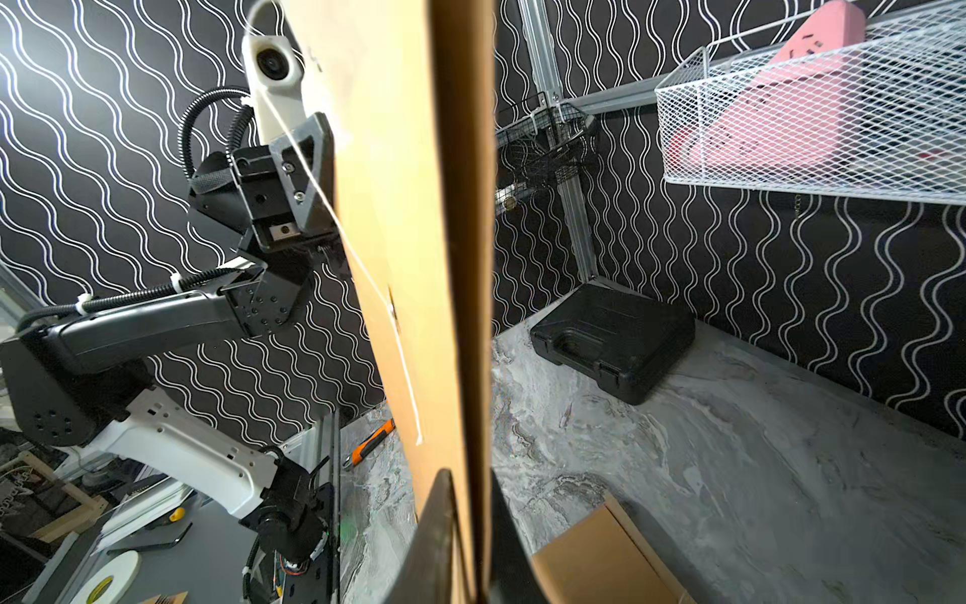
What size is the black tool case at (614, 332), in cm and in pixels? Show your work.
True size ≈ 23.0 cm
Opposite edges: (560, 303), (672, 364)
Size in the image = √((672 − 560)² + (364 − 303)²) = 128 px
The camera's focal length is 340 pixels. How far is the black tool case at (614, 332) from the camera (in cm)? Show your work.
Distance = focal length × true size ÷ size in the image = 340 × 23.0 ÷ 128 = 61.1 cm
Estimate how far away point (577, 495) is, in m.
0.464
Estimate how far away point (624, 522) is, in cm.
41.3
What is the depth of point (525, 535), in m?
0.447
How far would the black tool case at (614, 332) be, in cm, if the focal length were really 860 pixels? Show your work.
Distance = focal length × true size ÷ size in the image = 860 × 23.0 ÷ 128 = 154.5 cm
